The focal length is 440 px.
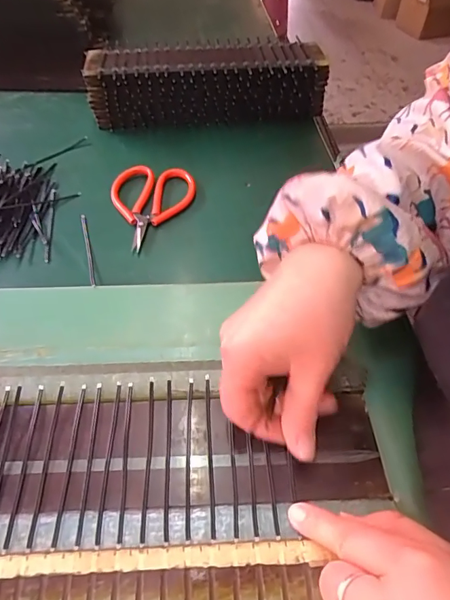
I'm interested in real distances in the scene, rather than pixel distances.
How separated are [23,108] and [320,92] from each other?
36.6cm

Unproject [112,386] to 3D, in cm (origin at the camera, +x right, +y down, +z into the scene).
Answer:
(-7.7, 5.8, 29.9)

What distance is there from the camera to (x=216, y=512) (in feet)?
0.819

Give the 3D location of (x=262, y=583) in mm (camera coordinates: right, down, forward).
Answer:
(19, 143, 224)

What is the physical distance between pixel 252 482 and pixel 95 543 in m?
0.092

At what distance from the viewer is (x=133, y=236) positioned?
398mm

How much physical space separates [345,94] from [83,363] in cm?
221.2

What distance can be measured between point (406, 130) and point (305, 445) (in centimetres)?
23.2

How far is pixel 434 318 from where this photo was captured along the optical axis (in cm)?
21.3

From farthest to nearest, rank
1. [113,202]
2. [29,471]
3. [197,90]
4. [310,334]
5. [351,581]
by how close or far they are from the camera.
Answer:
[197,90] → [113,202] → [29,471] → [310,334] → [351,581]

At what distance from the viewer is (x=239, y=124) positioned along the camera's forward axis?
1.701 feet

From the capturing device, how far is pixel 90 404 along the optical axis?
0.292 m

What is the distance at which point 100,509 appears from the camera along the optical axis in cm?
25.0

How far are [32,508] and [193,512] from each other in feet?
0.299

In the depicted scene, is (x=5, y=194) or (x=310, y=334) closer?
(x=310, y=334)

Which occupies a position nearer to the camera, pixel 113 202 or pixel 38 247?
pixel 38 247

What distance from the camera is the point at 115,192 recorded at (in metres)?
0.434

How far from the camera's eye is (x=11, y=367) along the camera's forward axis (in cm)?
30.8

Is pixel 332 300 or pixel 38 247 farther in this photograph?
pixel 38 247

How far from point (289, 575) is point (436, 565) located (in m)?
0.081

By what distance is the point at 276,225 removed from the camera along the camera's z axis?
0.270 metres

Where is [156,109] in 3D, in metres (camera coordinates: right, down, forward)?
(-0.077, -0.213, 0.492)

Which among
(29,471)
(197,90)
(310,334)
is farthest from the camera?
(197,90)
